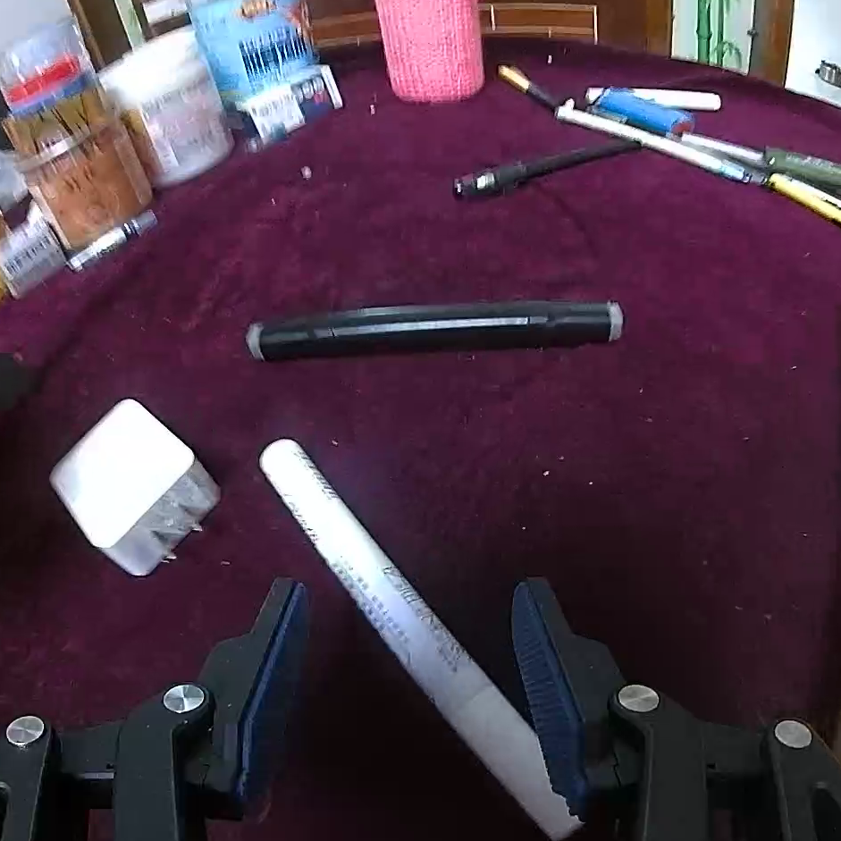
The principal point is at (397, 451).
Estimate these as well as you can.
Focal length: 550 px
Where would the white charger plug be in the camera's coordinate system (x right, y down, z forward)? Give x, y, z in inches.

(-3.4, 0.5, 6.3)

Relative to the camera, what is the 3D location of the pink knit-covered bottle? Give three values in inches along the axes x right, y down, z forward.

(0.8, -12.4, 12.2)

